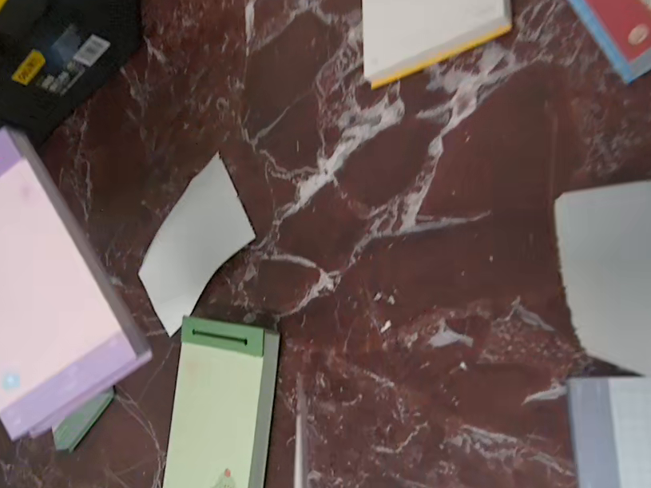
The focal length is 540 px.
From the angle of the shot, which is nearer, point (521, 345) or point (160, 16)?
point (521, 345)

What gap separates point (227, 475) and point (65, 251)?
0.178 meters

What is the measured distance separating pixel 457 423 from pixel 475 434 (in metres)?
0.011

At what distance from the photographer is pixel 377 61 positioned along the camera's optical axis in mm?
347

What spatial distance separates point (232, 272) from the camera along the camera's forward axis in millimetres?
418

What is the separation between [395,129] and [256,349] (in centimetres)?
16.3

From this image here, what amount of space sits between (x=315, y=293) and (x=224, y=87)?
20.2 cm

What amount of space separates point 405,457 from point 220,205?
9.26 inches

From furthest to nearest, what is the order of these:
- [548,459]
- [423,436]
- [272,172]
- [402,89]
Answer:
1. [272,172]
2. [402,89]
3. [423,436]
4. [548,459]

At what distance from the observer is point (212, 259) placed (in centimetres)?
42.6

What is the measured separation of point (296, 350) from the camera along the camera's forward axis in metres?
0.364

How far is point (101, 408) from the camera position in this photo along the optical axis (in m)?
0.494

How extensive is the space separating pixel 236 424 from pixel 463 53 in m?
0.266

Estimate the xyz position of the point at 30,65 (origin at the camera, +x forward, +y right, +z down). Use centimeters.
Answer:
(54.2, -30.1, -16.8)

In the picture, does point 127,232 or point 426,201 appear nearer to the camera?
point 426,201

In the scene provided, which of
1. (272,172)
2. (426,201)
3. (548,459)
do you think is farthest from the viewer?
(272,172)

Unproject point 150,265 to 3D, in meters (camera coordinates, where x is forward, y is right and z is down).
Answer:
(0.473, -0.157, 0.018)

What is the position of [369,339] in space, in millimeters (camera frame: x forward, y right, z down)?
(330, 26, 55)

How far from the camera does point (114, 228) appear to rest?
538mm

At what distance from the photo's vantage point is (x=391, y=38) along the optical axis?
344mm

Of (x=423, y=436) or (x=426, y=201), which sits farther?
(x=426, y=201)

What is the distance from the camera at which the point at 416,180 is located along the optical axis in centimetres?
33.0

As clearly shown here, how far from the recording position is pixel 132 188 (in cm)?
52.8
